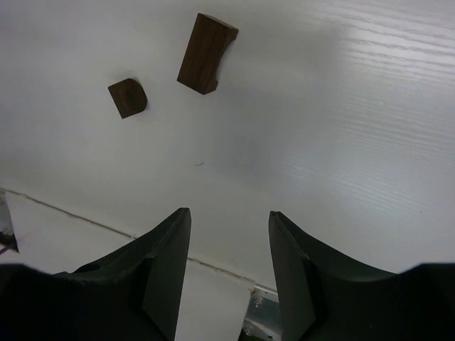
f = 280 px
(1) Do you know how wide the dark brown wooden block near (x=212, y=35) is, in millimeters? Roughly is fine. Reply in plain English.
Solution: Edge to edge, the dark brown wooden block near (x=212, y=35) spans 31 mm.
(2) Before I go further, how long is the dark brown wooden block near (x=212, y=35), in millimeters? Roughly is fine. Reply in plain English.
Solution: The longest visible dimension of the dark brown wooden block near (x=212, y=35) is 59 mm.
